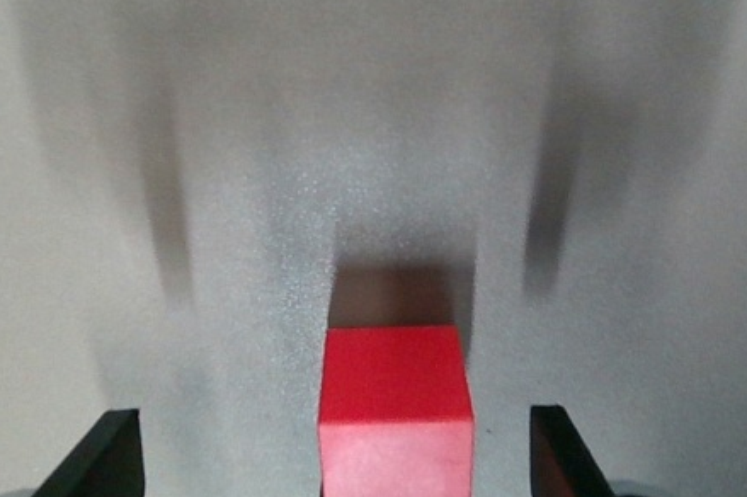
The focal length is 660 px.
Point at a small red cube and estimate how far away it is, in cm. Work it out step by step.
Pixel: (395, 445)
Opposite edges: (319, 428), (473, 428)
Span in pixels = 473 - 319 = 154 px
Physical span ≈ 3.4 cm
Depth = focal length · physical span / span in pixels = 660 · 3.4 / 154 = 14.6 cm
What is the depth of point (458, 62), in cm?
14.6
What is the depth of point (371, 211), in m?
0.16
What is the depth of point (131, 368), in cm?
18.1
